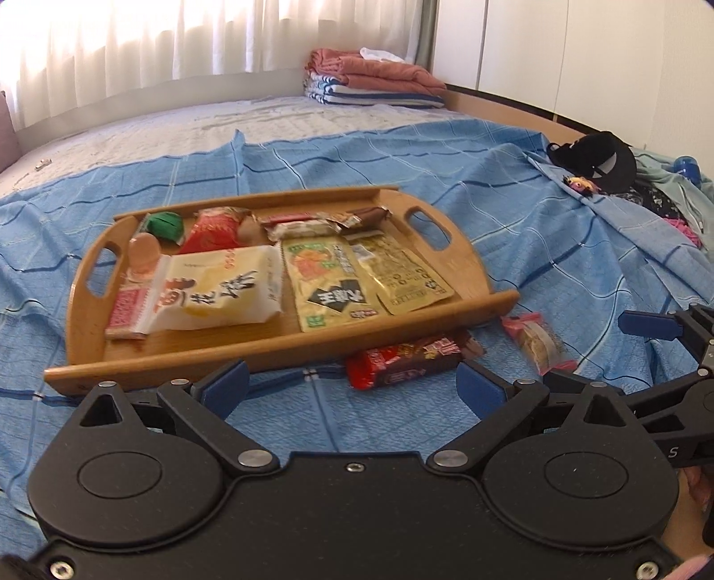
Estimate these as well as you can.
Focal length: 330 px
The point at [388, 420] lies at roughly 19 centimetres from the camera.
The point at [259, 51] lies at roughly 120 centimetres from the camera.
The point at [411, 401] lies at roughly 20 centimetres from the camera.
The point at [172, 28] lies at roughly 98 centimetres from the camera.
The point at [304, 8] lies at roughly 119 centimetres from the camera.
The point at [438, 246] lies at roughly 35 centimetres from the camera.
